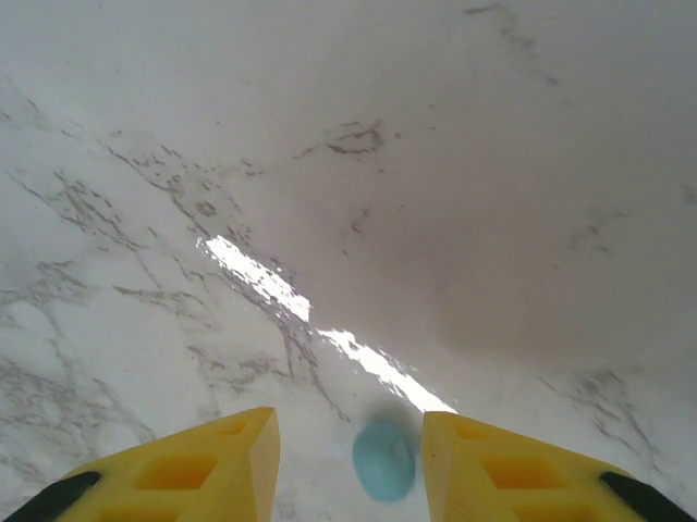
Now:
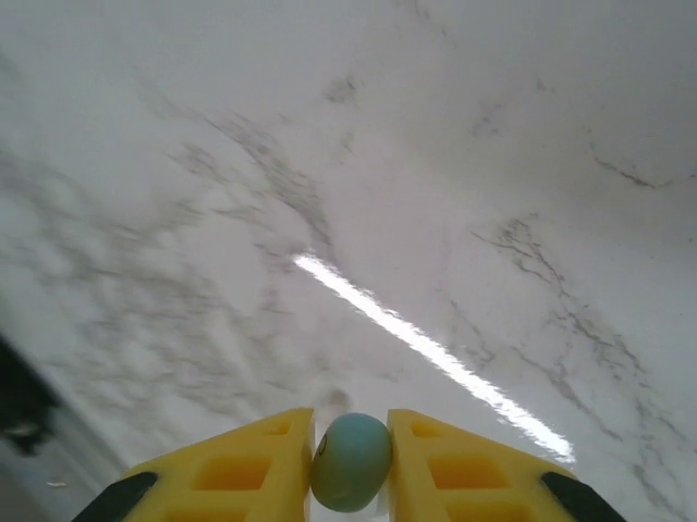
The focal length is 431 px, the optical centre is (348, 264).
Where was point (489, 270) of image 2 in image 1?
[555, 428]
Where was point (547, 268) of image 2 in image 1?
[638, 436]
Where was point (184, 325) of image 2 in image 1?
[62, 438]
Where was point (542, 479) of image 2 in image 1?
on the gripper
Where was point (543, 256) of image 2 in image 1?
[637, 421]
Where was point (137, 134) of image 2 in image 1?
out of view
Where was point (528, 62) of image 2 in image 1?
[681, 157]
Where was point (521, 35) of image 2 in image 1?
[680, 113]
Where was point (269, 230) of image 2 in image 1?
[213, 330]
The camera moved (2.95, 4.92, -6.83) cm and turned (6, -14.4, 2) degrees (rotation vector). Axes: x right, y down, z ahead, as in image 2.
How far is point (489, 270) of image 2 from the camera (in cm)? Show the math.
Match in image 1: (555, 428)
Lens distortion: small
With the camera's turn undone = (555, 428) rotated by (-6, 14.4, -2) degrees = (736, 508)
Shift in x = 736 − 489 = 247 px
Pixels from centre = 736 − 348 = 388 px
Depth = (focal length × move right − pixels from centre × move ahead) ÷ shift = (431 × 2.95 − 388 × (-6.83)) ÷ 247 = (1271.45 − (-2650.04)) ÷ 247 = 3921.49 ÷ 247 = 15.9 cm
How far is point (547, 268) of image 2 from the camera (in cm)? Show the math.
Match in image 1: (638, 436)
Lens distortion: small
With the camera's turn undone = (638, 436) rotated by (-6, 14.4, -2) degrees = (868, 529)
Shift in x = 868 − 547 = 321 px
Pixels from centre = 868 − 348 = 520 px
Depth = (focal length × move right − pixels from centre × move ahead) ÷ shift = (431 × 2.95 − 520 × (-6.83)) ÷ 321 = (1271.45 − (-3551.6)) ÷ 321 = 4823.05 ÷ 321 = 15.0 cm
